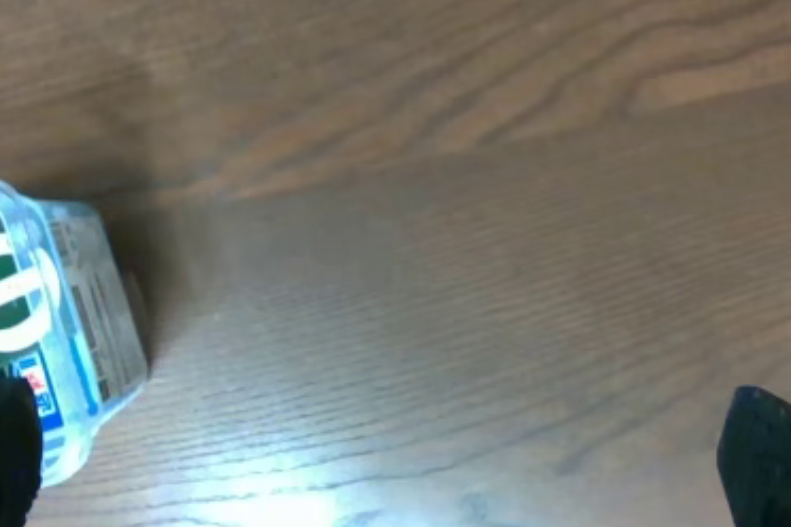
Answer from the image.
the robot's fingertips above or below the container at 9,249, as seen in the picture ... below
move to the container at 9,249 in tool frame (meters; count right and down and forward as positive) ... -0.17, 0.08, 0.20
